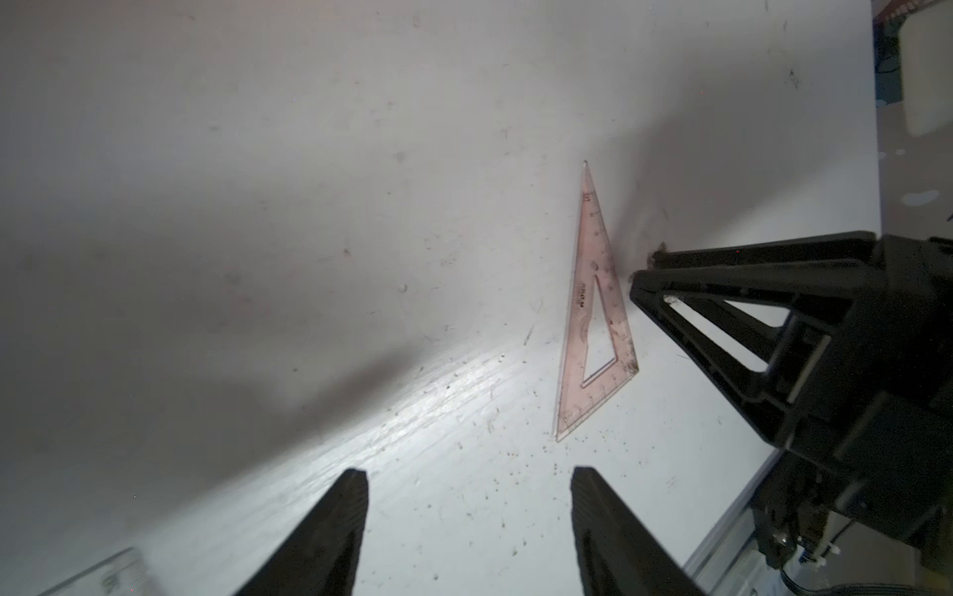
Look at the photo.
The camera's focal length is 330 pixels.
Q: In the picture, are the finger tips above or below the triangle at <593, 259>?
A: below
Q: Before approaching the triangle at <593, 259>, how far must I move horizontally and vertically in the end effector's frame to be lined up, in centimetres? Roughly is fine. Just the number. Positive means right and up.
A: (7, 2)
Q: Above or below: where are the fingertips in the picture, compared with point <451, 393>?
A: below
